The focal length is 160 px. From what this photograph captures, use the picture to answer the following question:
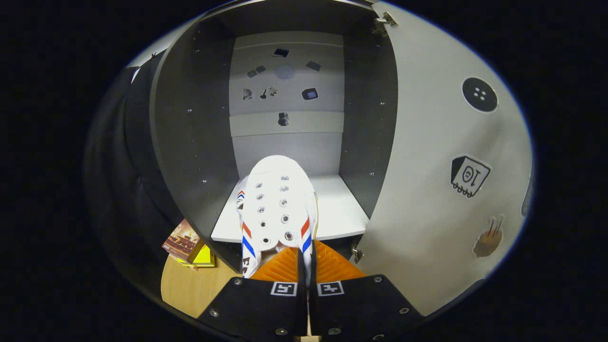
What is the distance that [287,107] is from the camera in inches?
15.90

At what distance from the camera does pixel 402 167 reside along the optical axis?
193 millimetres

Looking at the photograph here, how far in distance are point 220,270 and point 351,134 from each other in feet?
2.269

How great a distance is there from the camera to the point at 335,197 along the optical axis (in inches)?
15.57

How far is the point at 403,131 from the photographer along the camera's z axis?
0.180 metres

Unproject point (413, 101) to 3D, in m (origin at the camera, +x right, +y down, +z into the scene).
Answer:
(0.136, -0.113, 0.144)

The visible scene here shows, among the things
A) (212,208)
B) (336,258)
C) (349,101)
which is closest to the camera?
(336,258)

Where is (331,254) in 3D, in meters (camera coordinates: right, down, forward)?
(0.019, 0.071, 0.109)

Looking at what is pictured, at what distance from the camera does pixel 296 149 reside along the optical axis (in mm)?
470

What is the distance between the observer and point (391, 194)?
221 millimetres

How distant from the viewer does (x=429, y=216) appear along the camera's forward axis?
14.0 cm

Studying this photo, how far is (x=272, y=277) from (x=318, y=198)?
317 mm

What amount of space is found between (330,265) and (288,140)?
0.418 m

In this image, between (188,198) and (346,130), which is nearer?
(188,198)

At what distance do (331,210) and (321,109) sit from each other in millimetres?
323

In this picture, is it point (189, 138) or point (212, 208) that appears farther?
point (212, 208)

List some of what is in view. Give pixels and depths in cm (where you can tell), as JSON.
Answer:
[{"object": "cabinet door", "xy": [437, 181], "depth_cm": 13.0}, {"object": "open shoe cabinet", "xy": [190, 143], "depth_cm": 21.2}, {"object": "white sneaker", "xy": [275, 199]}]

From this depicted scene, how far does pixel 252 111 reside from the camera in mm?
394
